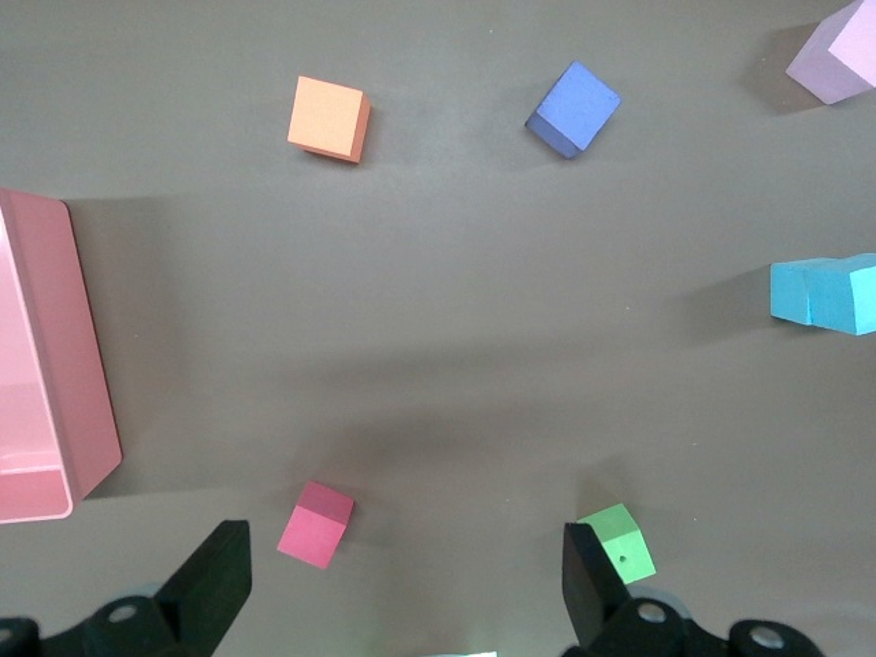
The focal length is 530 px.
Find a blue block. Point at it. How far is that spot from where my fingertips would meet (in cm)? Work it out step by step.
Where the fingertips would meet: at (409, 534), depth ≈ 16.4 cm
Blue block: at (579, 103), depth ≈ 48.9 cm
Forward = object depth - fingertip depth = 48.9 - 16.4 = 32.5 cm
Right of the fingertips ≈ 13.8 cm
Down from the fingertips ≈ -27.7 cm
Distance = √(forward² + right² + down²) = √(32.5² + 13.8² + (-27.7)²) = 44.9 cm
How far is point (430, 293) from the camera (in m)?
0.582
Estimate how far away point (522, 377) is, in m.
0.603
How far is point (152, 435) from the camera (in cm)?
60.7
